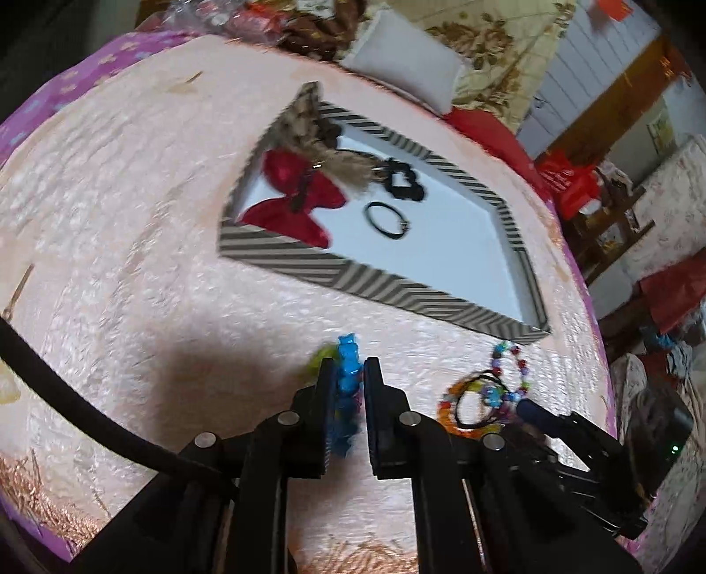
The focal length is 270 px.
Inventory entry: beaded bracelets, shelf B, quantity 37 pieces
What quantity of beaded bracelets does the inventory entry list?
The entry lists 37 pieces.

Depth of the pink bedspread at x=133, y=220 from the viewer? [millimetres] Answer in JSON.
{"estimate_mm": 140}

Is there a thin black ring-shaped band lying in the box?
Yes, a thin black ring-shaped band is lying in the box.

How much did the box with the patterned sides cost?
Can't tell from the photo.

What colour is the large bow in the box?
The large bow is red.

What distance is pixel x=238, y=331 from the camera at? [millimetres] Answer in JSON.
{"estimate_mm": 147}

I want to know how far pixel x=322, y=108 is from the camera. [millimetres] Answer in JSON.
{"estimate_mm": 261}

I'd like the distance from the camera to pixel x=549, y=360. [millimetres] Answer in JSON.
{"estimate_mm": 289}

